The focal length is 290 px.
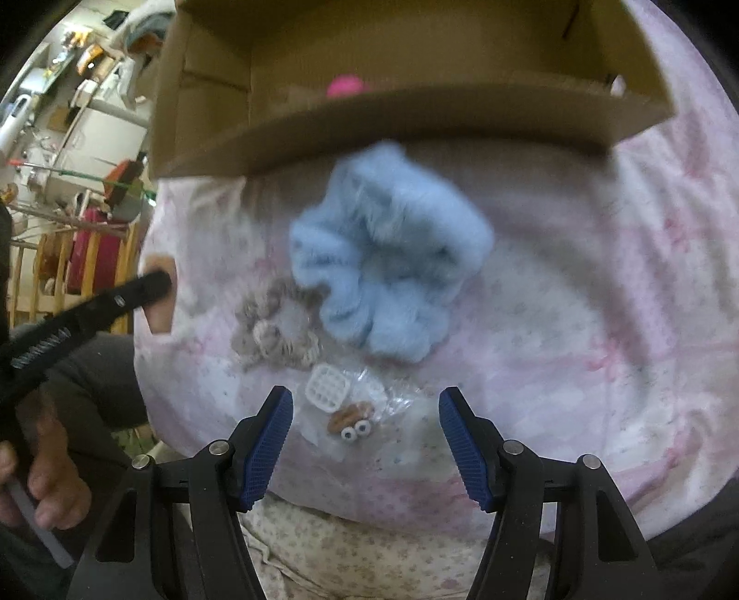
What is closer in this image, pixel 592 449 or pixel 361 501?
pixel 592 449

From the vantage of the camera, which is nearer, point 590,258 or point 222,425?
point 590,258

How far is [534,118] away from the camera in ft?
0.281

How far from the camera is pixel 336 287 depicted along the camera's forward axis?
12.1cm

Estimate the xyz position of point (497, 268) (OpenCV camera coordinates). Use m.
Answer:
(0.062, -0.024, 0.124)

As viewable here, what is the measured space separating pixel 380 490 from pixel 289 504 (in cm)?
13.8

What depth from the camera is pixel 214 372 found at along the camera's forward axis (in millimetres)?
175

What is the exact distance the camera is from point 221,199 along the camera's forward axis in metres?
0.198

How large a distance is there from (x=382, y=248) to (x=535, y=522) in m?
0.106

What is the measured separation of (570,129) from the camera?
0.087m

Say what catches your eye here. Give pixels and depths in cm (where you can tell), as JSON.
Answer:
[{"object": "beige lace scrunchie", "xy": [277, 332]}, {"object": "fluffy light-blue scrunchie", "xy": [387, 258], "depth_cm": 11.6}]

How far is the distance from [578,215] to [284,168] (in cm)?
18.5

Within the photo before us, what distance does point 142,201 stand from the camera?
1.161m

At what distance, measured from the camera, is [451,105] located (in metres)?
0.087

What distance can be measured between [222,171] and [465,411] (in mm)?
209

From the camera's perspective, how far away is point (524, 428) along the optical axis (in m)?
0.112

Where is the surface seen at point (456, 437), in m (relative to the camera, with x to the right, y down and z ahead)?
(0.032, 0.043, 0.093)

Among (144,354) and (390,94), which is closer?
(390,94)
